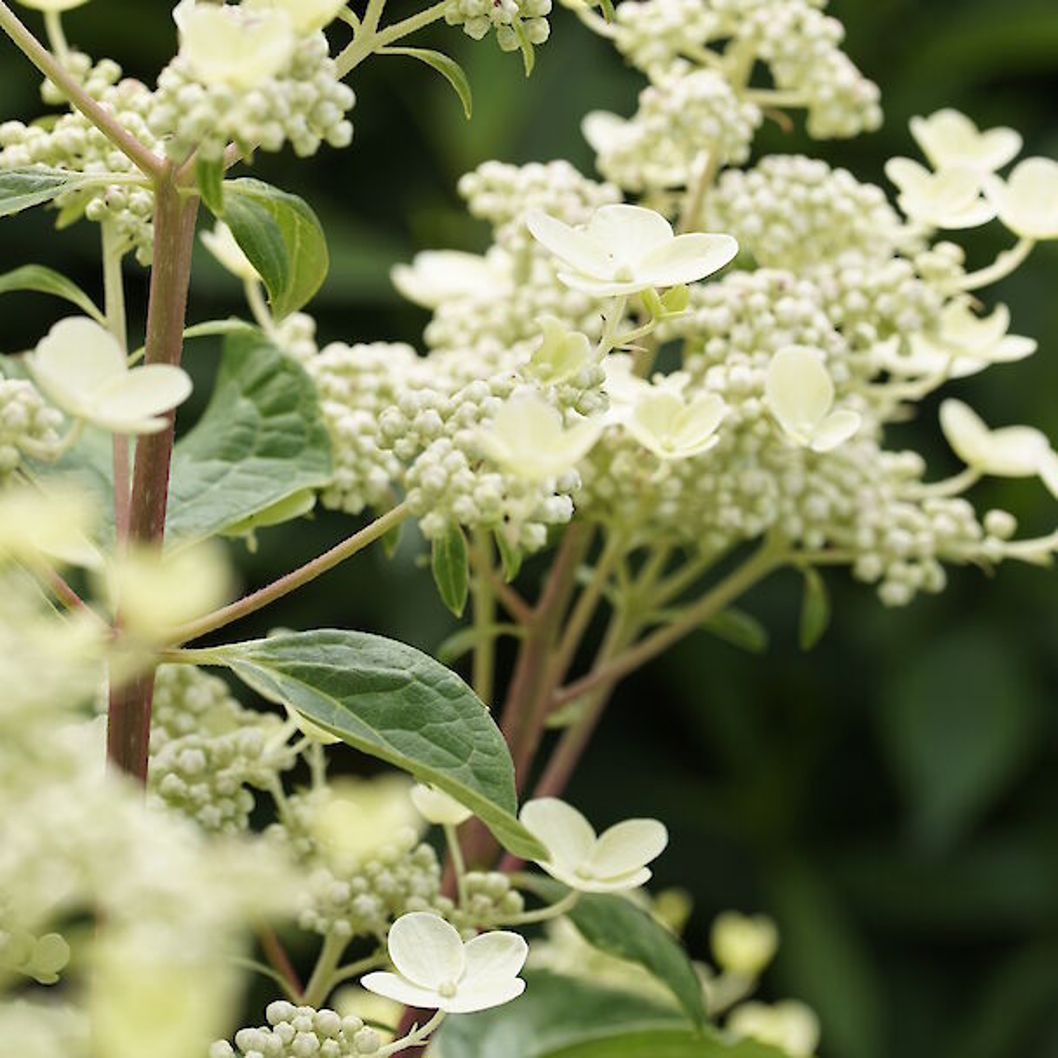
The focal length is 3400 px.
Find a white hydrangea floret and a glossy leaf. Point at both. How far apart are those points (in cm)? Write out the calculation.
White hydrangea floret: pixel (629, 251), depth ~ 45.1 cm
Glossy leaf: pixel (387, 712), depth ~ 44.8 cm
Difference in the image plane ~ 6.9 cm
Depth difference = 45.1 - 44.8 = 0.3 cm
Total distance = sqrt(difference in the image plane**2 + depth difference**2) = sqrt(6.9**2 + 0.3**2) = 6.9 cm
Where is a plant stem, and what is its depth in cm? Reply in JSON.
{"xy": [180, 197], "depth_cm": 44.5}
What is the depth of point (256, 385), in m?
0.511
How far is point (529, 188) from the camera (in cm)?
54.3
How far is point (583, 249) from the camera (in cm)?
44.7
